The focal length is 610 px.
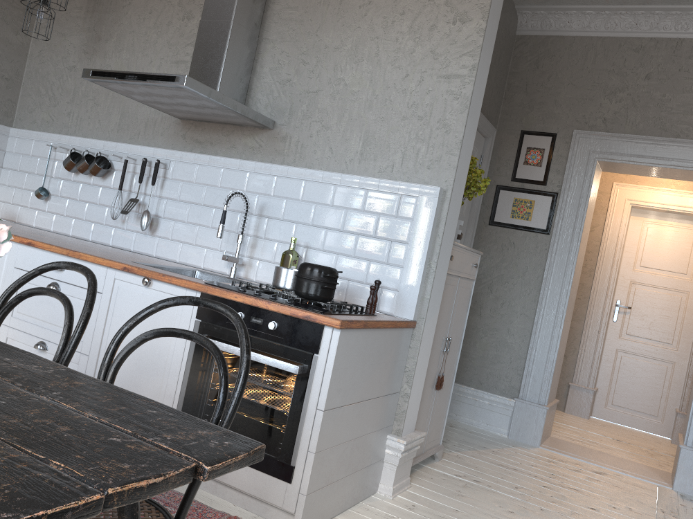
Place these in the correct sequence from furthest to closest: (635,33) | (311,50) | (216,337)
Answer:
(635,33)
(311,50)
(216,337)

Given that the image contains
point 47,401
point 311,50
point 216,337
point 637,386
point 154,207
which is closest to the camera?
point 47,401

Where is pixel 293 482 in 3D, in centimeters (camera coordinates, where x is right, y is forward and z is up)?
(-20, 237, -86)

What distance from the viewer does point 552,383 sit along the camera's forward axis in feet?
15.1

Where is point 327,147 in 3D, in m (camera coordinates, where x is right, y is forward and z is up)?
(-0.10, 3.32, 0.61)

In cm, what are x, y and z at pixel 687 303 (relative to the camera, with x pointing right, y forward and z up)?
(335, 587, -43)

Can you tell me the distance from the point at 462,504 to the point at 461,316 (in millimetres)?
1065

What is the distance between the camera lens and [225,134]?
12.0ft

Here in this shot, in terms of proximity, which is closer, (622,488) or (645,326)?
(622,488)

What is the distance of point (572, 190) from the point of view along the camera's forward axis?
4.57 meters

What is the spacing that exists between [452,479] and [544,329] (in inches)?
64.7

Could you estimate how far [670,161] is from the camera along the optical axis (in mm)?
4278

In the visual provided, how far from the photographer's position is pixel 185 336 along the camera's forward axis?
4.91 feet

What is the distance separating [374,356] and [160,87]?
5.43 feet

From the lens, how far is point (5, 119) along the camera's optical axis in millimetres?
4549

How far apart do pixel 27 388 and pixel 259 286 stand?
1.76 metres

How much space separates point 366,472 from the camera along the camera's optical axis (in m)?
2.81

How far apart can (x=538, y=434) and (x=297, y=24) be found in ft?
10.8

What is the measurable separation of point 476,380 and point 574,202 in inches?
61.7

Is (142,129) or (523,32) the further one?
(523,32)

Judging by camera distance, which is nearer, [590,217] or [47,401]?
[47,401]

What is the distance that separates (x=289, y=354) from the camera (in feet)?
7.94

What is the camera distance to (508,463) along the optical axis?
12.8 feet
